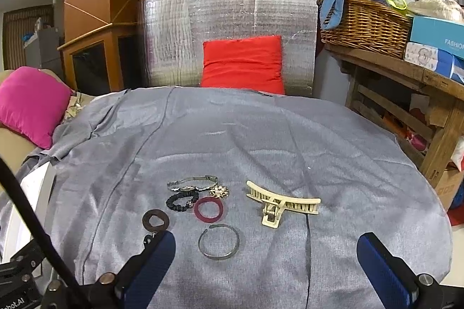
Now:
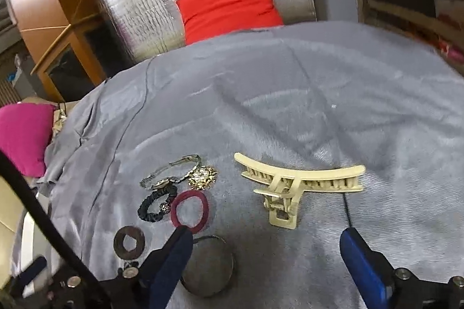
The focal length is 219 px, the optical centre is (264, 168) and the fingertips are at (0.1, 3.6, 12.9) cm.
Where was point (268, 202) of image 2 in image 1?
[266, 209]
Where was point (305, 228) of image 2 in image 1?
[283, 228]
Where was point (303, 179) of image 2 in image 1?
[286, 201]
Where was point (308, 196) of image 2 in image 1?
[286, 212]
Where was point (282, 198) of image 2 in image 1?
[275, 207]
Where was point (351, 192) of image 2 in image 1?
[311, 213]
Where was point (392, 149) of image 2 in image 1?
[339, 197]
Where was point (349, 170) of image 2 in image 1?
[312, 200]
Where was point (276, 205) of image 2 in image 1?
[270, 211]
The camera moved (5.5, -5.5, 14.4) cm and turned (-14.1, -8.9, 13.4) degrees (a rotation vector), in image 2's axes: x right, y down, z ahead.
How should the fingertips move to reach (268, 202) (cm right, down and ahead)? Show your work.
Same point in image 1: (266, 209)
Lens distortion: small
With the camera's turn undone = (266, 209) rotated by (14.1, 8.9, -13.4) degrees = (303, 150)
Parallax in y = 150 − 202 = -52 px
Pixels from centre = 150 − 168 = -18 px
Depth = (focal length × move down − pixels from centre × move ahead) / parallax = (219 × (-5.5) − (-18) × 14.4) / (-52) = (-1204.5 − (-259.2)) / (-52) = -945.3 / (-52) = 18.2 cm
Right of the camera = (x − centre x) × depth / focal length = (268 − 264) × 18.2 / 219 = 0.3 cm
Down from the camera = (y − centre y) × depth / focal length = (202 − 168) × 18.2 / 219 = 2.8 cm
From the fingertips = (right, down, depth) − fingertips = (0.3, 2.8, 18.2) − (0.1, 3.6, 12.9) = (0.2, -0.8, 5.3) cm
If I closed now, would that point be between the fingertips? no
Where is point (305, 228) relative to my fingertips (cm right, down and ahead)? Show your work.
Same point in image 1: (283, 228)
Lens distortion: small
With the camera's turn undone = (283, 228) rotated by (14.1, 8.9, -13.4) degrees = (324, 164)
Parallax in y = 164 − 228 = -64 px
Pixels from centre = 164 − 168 = -4 px
Depth = (focal length × move down − pixels from centre × move ahead) / parallax = (219 × (-5.5) − (-4) × 14.4) / (-64) = (-1204.5 − (-57.6)) / (-64) = -1146.9 / (-64) = 17.9 cm
Right of the camera ≈ 3.5 cm
Down from the camera ≈ 5.1 cm
From the fingertips = (right, down, depth) − fingertips = (3.5, 5.1, 17.9) − (0.1, 3.6, 12.9) = (3.4, 1.5, 5.0) cm
If I closed now, would that point be between the fingertips? no
